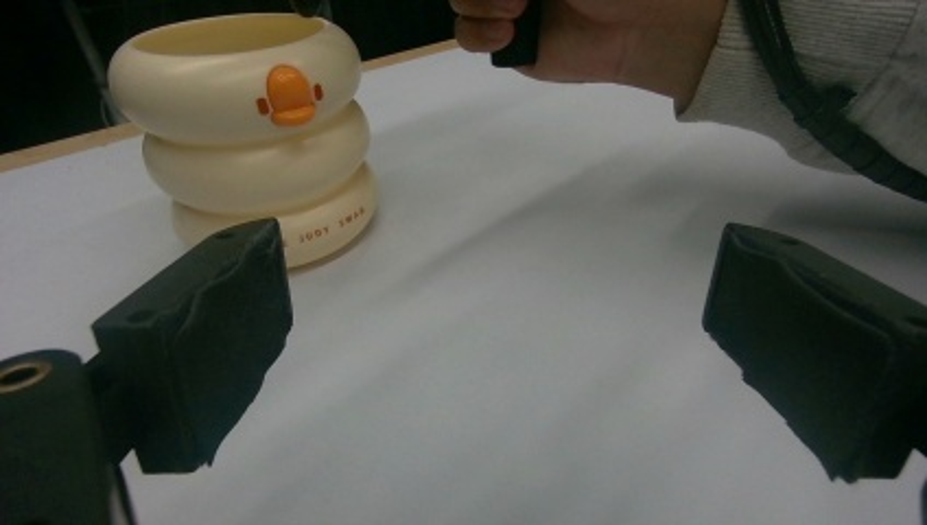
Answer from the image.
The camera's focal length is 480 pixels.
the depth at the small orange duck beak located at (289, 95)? 18 cm
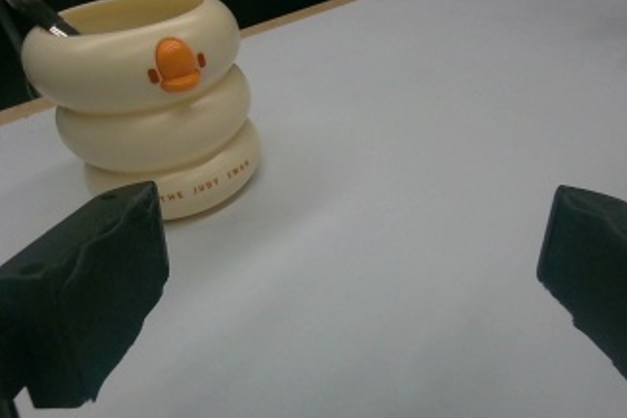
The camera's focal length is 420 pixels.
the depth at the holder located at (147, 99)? 19 cm
